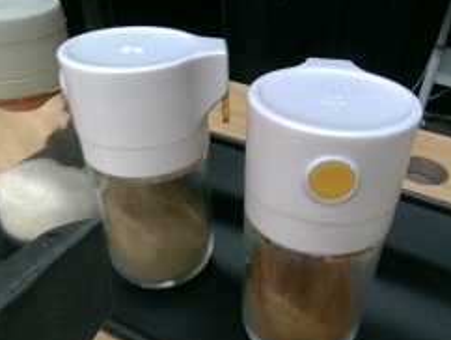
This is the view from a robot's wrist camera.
For a two-finger grasp, how wide is the white plastic flip-top lid at <336, 116> (inches)?
2.1

What's the minimum gripper opening that fits around the yellow button at <332, 174> (inches)?
0.6

If I drew a straight line from the yellow button at <332, 174> to the white plastic flip-top lid at <336, 116>, how long would it be (inches)?
0.7

If I'm looking through this camera, how far away is the yellow button at <332, 174> (inches)?
4.9

What's the physical length of the white plastic flip-top lid at <336, 116> (inches)?
3.0

